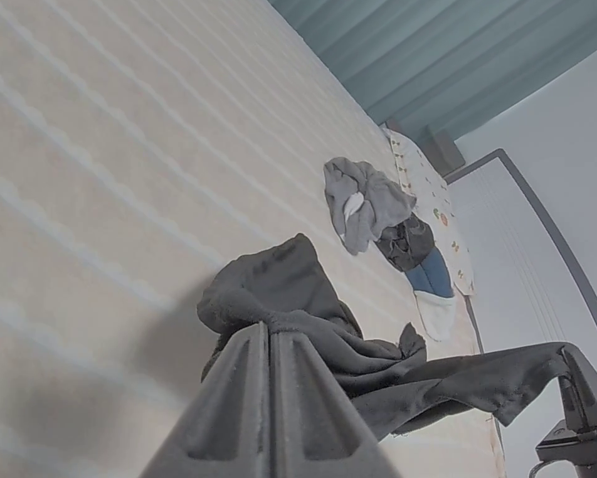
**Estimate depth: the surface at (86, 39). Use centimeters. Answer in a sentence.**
The distance from the camera to the surface at (86, 39) is 29.6 cm.

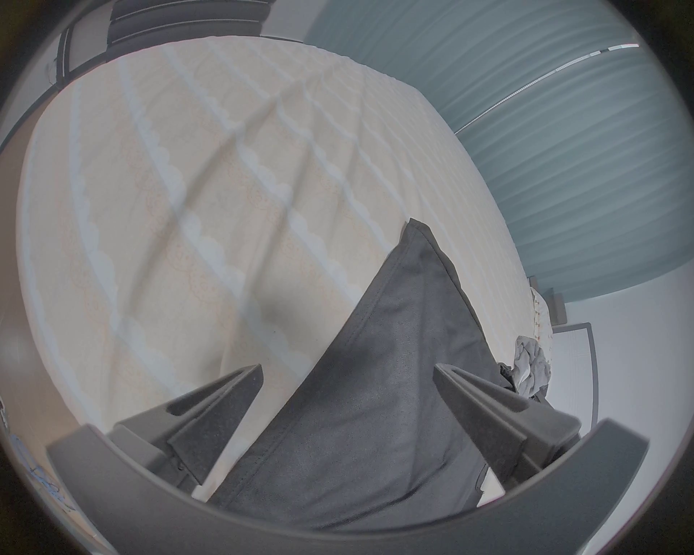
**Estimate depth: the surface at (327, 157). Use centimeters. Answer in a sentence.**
The distance from the camera to the surface at (327, 157) is 18.8 cm.

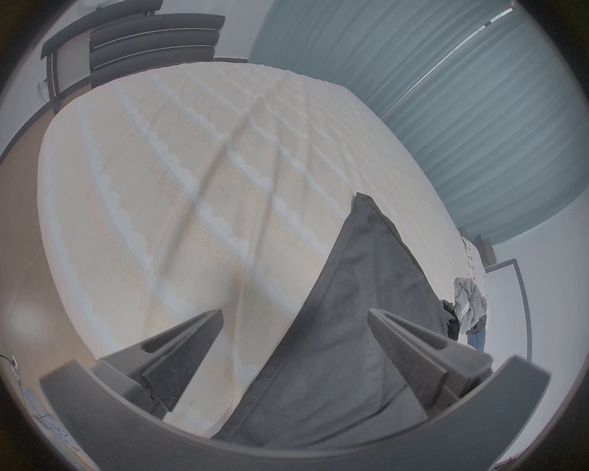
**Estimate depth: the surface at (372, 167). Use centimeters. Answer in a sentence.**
The distance from the camera to the surface at (372, 167) is 36.8 cm.

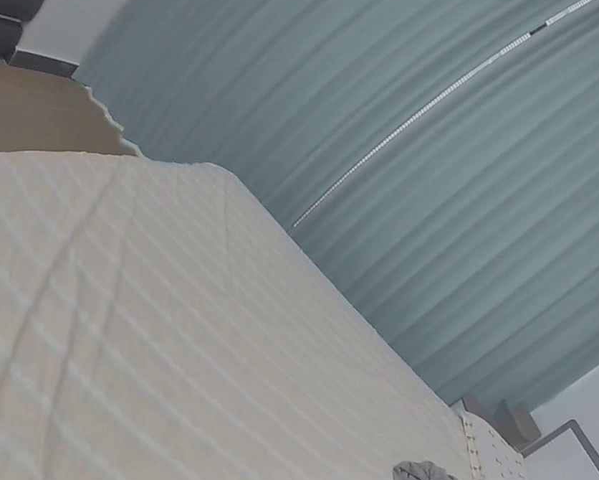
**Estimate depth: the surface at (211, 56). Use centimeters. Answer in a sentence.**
The distance from the camera to the surface at (211, 56) is 197.0 cm.

